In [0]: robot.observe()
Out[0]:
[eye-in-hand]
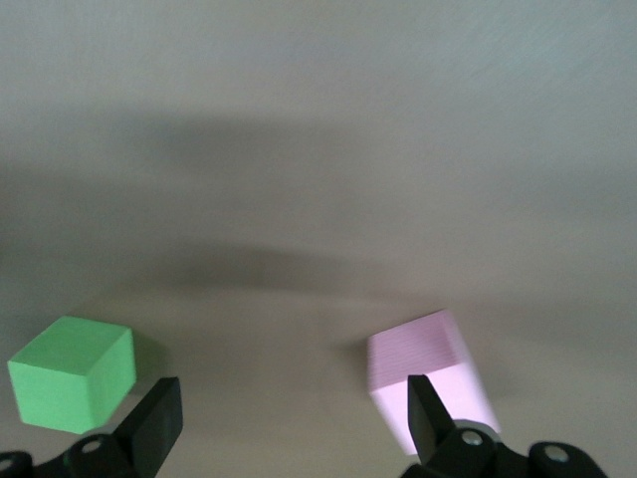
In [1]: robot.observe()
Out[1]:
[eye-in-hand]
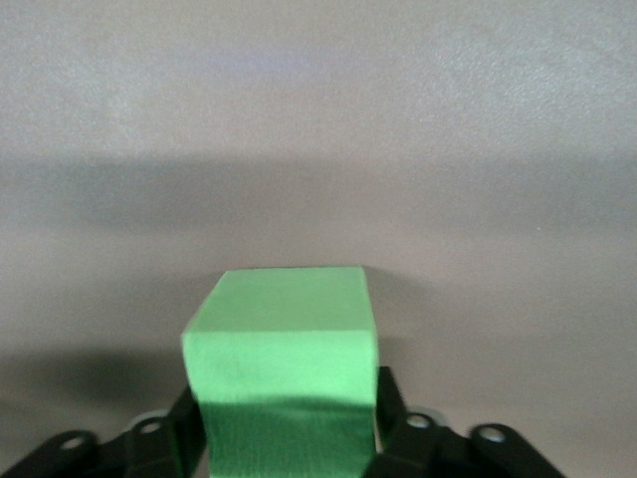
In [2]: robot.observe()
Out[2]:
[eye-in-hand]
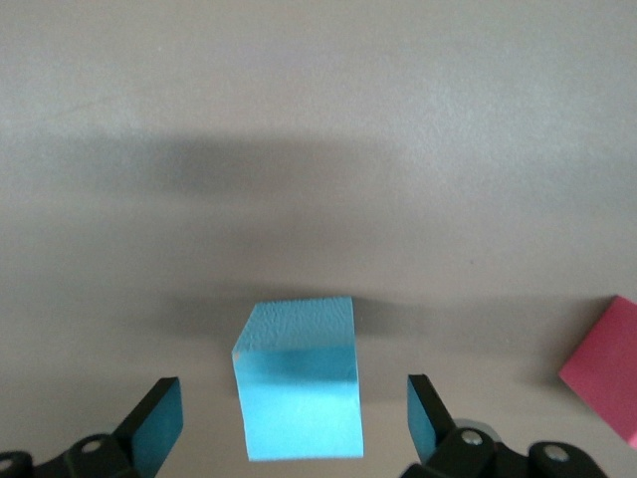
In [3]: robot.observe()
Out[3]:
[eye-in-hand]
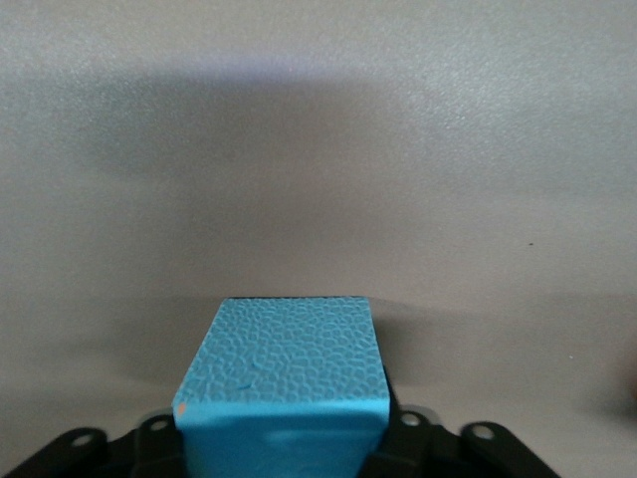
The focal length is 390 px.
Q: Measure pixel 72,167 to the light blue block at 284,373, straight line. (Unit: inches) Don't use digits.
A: Four inches
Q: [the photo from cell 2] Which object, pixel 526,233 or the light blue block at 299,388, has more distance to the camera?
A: Pixel 526,233
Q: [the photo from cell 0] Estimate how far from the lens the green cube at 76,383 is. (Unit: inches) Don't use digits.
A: Eleven inches
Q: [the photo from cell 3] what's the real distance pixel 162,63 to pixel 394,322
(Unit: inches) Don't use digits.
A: Five inches
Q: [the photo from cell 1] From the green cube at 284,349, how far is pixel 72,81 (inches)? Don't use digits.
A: Five inches
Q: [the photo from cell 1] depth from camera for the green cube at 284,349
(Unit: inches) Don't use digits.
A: Five inches
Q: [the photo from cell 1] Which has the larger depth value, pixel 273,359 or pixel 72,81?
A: Pixel 72,81
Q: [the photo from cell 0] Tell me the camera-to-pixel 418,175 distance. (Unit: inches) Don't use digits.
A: Ten inches
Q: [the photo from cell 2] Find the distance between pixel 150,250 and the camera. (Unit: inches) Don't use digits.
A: Nine inches
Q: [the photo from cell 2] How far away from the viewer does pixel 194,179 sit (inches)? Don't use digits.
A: Nine inches
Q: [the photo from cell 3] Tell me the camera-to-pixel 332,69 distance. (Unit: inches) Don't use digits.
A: Five inches
